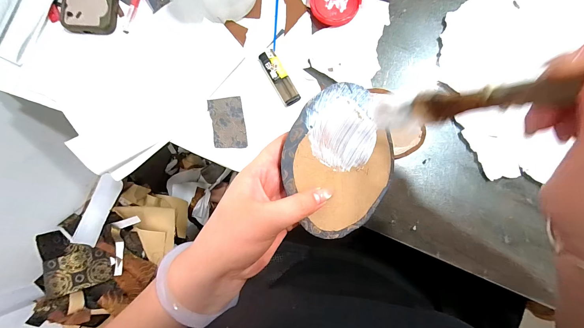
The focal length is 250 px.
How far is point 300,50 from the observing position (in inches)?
13.95

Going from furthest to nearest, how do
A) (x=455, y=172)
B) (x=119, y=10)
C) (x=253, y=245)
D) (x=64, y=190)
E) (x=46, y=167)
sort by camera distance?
(x=64, y=190) → (x=46, y=167) → (x=119, y=10) → (x=455, y=172) → (x=253, y=245)

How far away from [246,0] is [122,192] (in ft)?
1.974

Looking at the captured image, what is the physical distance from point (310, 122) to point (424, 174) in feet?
0.677

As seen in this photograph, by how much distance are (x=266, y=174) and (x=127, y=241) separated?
0.673 metres

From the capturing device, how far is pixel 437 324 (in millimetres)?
214

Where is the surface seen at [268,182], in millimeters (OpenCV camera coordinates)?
(-21, 16, 225)

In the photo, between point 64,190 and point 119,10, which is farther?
point 64,190

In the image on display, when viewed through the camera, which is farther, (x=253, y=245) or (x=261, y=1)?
(x=261, y=1)

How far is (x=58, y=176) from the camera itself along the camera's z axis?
0.633m

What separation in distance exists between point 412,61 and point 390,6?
8.4 cm

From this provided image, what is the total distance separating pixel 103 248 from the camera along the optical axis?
0.704m

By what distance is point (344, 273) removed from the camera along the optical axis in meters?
0.405

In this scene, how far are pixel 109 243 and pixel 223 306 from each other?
63.8 centimetres

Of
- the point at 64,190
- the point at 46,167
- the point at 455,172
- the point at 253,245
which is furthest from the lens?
the point at 64,190

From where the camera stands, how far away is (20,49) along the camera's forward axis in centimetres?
37.7

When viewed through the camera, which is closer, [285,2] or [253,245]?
[253,245]

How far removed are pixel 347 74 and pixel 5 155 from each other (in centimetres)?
65.4

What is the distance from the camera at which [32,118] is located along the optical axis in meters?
0.496

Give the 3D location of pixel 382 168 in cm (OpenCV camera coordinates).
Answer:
(7.6, 0.3, 21.2)

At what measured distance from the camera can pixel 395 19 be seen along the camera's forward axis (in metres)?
0.350

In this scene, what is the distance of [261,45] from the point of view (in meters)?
0.358

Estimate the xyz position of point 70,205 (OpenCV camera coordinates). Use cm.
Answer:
(-60.2, 11.3, 69.0)
